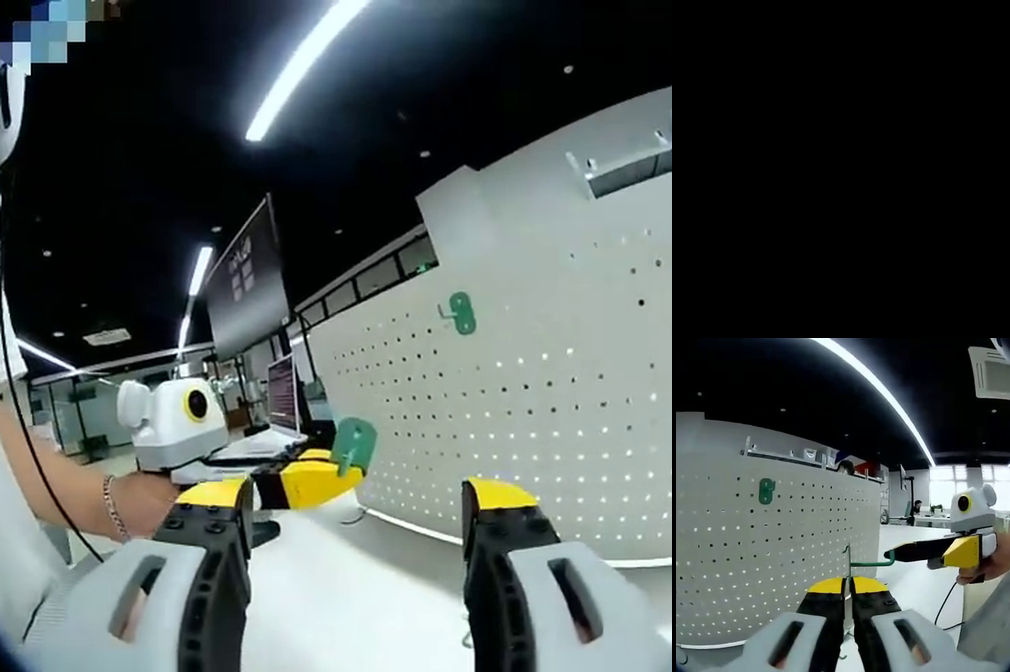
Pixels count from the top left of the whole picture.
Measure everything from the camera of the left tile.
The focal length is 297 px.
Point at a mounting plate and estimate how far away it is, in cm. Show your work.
Position in the image: (458, 314)
Edge pixels: (457, 293), (467, 334)
Apparent size = √((467 - 457)² + (334 - 293)²) = 42 px
Physical size ≈ 4.4 cm
Depth = focal length · physical size / apparent size = 297 · 4.4 / 42 = 31.1 cm
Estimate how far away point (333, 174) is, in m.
2.521
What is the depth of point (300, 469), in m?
0.164
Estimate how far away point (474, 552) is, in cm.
6.6
